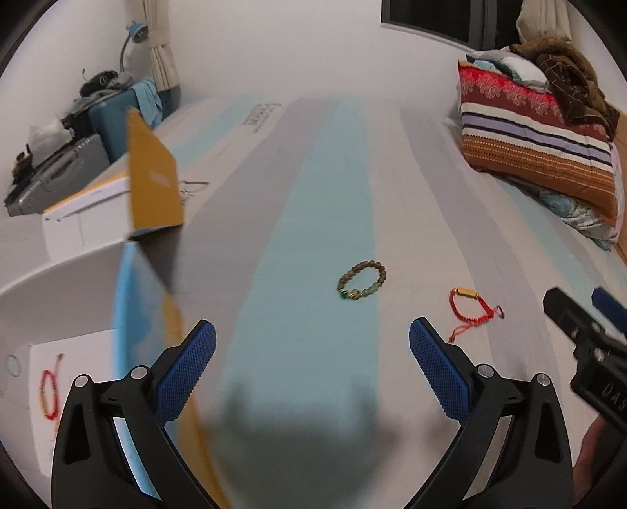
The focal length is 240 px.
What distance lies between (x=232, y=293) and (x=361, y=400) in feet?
0.594

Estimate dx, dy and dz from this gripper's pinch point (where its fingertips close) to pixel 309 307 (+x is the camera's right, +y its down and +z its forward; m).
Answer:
(-0.002, 0.021, 0.127)

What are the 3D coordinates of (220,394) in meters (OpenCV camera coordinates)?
(-0.086, 0.129, 0.187)

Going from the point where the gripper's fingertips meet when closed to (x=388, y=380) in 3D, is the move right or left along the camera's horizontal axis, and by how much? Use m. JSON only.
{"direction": "right", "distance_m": 0.074}

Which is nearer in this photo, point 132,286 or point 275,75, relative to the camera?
point 132,286

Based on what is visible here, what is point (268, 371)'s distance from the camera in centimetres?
20.6

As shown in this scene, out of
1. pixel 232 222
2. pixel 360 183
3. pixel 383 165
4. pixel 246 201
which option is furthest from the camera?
pixel 383 165

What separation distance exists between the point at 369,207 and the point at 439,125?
2.319 ft

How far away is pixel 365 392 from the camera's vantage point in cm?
19.3

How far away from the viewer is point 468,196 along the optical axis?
461 millimetres

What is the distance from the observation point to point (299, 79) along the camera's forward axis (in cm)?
84.0

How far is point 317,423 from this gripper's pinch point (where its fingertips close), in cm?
11.9

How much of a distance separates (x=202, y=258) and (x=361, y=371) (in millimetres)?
244

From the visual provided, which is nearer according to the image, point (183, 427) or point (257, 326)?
point (183, 427)

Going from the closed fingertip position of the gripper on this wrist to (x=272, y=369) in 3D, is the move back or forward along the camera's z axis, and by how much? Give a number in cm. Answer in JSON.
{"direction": "forward", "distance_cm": 7.8}

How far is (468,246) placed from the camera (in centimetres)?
33.6

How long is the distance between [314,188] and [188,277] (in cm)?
27.2

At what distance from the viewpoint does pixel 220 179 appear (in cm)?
46.2

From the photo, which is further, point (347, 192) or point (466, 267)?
point (347, 192)

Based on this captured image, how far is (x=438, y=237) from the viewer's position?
1.144 feet

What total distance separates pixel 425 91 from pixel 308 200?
0.897 metres

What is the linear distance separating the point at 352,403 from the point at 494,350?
184 millimetres

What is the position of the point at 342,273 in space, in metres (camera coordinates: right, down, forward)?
(0.038, 0.020, 0.294)

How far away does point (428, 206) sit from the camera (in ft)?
1.358

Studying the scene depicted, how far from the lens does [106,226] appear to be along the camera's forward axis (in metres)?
0.313

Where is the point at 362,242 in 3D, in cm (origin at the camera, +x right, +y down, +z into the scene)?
(7.2, -2.1, 33.5)

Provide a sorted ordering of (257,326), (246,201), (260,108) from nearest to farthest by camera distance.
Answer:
1. (257,326)
2. (246,201)
3. (260,108)
